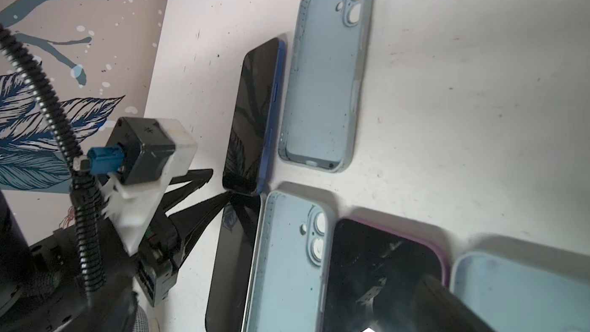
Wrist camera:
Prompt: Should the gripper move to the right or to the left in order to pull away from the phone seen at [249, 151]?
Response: right

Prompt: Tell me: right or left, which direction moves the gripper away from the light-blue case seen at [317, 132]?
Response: left

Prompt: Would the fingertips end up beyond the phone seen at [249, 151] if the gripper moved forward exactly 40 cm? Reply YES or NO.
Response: YES

